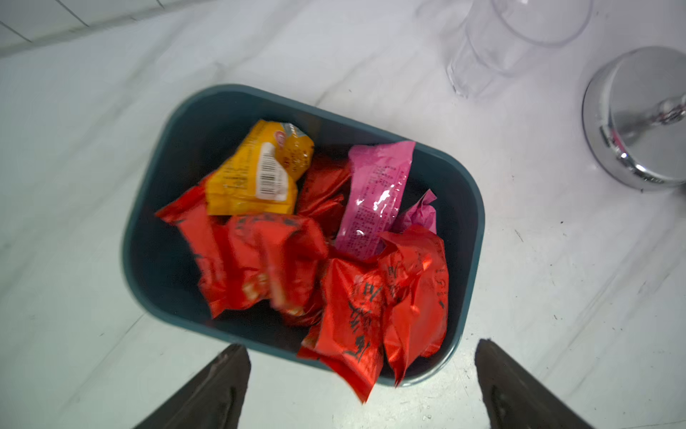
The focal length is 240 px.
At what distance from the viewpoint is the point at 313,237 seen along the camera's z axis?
0.16 meters

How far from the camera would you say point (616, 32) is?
0.28m

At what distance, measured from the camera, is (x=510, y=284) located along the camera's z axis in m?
0.24

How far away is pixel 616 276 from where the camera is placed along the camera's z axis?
0.25 m

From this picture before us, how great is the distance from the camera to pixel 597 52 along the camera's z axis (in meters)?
0.27

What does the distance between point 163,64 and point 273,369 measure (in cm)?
29.3

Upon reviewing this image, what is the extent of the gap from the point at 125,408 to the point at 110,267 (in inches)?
4.55

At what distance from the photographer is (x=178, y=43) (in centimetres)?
23.7

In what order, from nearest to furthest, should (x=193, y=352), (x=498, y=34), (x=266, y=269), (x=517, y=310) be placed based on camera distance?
(x=266, y=269), (x=498, y=34), (x=193, y=352), (x=517, y=310)

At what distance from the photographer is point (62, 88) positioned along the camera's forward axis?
0.738 ft

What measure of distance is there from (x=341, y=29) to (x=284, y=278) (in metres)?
0.24

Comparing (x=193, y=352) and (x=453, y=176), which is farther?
(x=193, y=352)

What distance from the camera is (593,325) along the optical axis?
24.8cm

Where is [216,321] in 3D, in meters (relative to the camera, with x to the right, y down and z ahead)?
(-0.092, 0.071, 0.168)

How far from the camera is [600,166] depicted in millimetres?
263

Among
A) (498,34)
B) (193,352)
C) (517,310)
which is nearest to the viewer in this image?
(498,34)

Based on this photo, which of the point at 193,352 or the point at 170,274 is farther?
the point at 193,352

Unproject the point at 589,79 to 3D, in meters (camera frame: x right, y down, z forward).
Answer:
(0.274, -0.141, 0.270)

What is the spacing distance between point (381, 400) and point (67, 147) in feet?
1.20

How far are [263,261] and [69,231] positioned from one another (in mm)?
209

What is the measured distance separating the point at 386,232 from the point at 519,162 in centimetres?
18.8

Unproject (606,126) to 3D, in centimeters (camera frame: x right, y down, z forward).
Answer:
(26.9, -8.4, 24.8)
